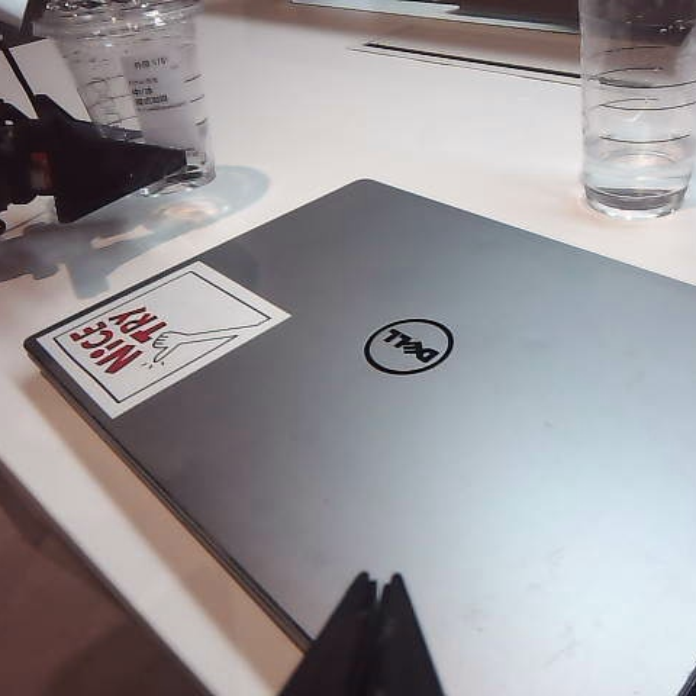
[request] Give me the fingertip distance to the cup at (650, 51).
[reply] 13.3 inches.
